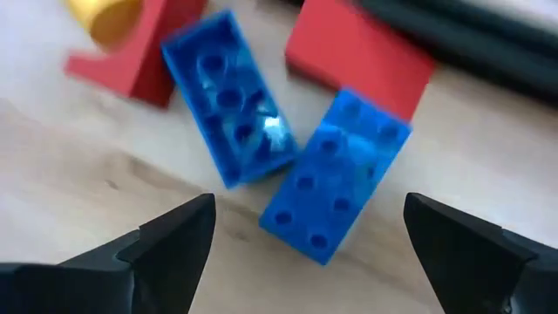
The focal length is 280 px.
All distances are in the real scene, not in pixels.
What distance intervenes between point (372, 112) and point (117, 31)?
113 mm

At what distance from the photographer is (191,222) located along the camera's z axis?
8.3cm

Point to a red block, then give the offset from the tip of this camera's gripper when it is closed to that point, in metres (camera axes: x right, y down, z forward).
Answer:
(357, 53), offset (0.019, -0.061, 0.004)

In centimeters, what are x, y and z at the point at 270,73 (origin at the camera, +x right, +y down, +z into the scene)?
(-0.6, -3.9, 13.1)

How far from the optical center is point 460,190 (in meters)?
0.125

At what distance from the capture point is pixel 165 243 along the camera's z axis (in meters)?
0.069

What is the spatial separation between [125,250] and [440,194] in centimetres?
12.3

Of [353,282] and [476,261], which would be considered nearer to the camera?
[476,261]

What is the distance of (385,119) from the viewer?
0.108 metres

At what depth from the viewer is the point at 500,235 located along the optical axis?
0.070m

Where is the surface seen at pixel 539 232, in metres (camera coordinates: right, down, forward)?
(0.112, 0.032, 0.122)

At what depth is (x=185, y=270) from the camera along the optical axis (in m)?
0.080

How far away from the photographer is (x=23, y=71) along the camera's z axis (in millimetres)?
141

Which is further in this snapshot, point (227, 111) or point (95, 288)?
point (227, 111)

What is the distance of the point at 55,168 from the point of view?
0.139 meters

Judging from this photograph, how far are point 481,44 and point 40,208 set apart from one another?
0.214m

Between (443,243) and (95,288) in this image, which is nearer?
(95,288)

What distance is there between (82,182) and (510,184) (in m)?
0.200
